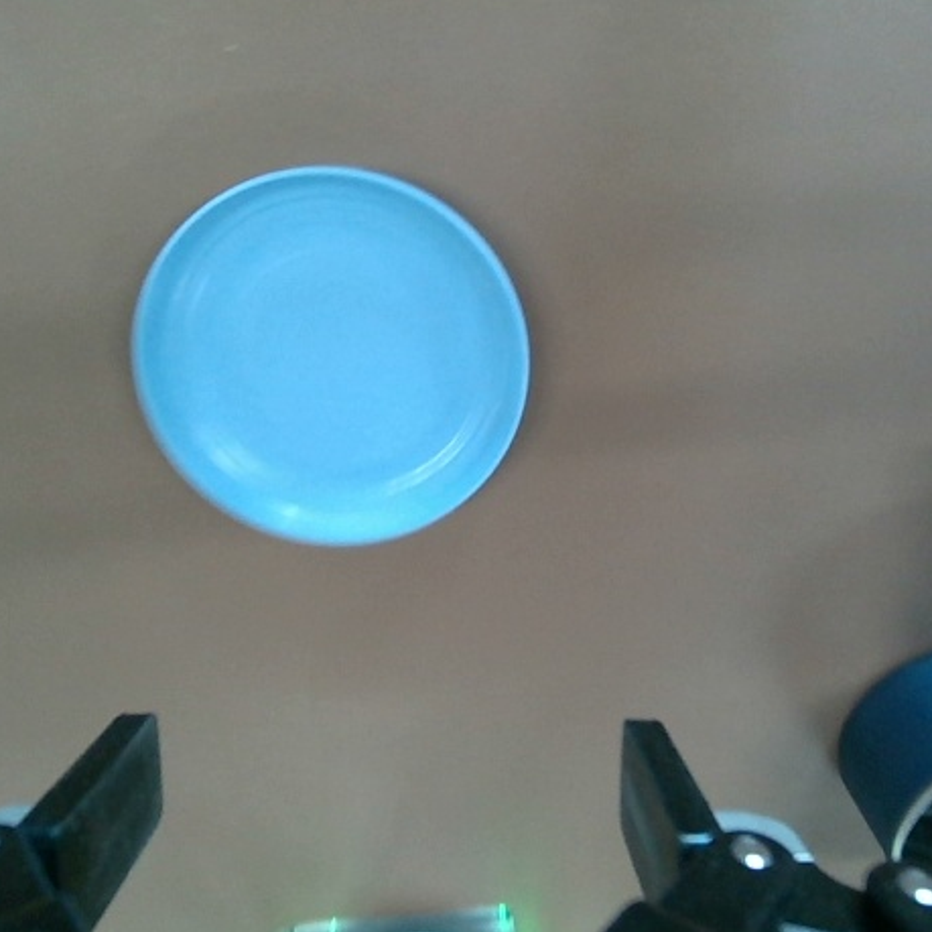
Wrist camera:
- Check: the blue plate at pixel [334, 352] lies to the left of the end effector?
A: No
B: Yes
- B: Yes
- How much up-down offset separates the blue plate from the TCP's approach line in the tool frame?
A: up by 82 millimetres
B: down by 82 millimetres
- A: up by 82 millimetres
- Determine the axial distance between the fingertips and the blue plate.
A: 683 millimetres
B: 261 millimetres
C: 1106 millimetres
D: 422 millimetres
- B: 261 millimetres
